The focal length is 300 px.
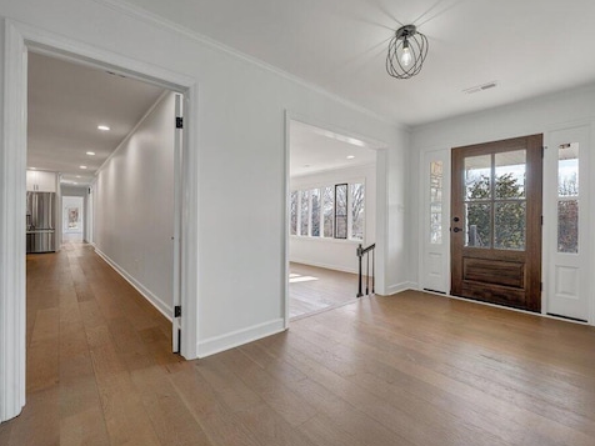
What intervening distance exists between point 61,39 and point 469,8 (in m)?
2.63

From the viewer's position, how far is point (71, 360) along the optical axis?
217cm

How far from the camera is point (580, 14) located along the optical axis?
7.15ft

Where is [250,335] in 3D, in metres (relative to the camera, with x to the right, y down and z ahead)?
(-0.44, 1.02, 2.67)

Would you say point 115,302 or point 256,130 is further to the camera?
point 115,302

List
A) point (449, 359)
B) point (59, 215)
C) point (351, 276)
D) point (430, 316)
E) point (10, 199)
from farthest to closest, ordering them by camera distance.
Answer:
point (59, 215) → point (351, 276) → point (430, 316) → point (449, 359) → point (10, 199)

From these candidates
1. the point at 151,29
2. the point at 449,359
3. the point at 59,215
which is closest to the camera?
the point at 151,29

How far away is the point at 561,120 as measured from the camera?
11.8ft

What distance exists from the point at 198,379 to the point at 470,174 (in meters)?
4.17

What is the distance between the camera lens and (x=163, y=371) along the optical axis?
2.10 metres

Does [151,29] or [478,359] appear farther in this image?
[478,359]

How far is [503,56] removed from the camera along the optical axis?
274 cm

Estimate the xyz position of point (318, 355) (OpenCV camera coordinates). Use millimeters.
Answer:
(152, 1090, 2469)

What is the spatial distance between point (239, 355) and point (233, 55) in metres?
2.54

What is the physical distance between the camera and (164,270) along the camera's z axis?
3353 millimetres

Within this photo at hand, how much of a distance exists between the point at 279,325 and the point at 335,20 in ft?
8.64

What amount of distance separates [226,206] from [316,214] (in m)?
5.60

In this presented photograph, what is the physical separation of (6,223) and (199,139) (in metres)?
1.33

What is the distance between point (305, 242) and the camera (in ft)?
26.6

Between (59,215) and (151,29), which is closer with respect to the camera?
(151,29)

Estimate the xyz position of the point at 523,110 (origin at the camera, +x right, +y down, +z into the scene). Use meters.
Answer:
(2.72, -1.38, 3.83)

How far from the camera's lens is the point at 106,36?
72.5 inches

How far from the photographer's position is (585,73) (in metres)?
3.11
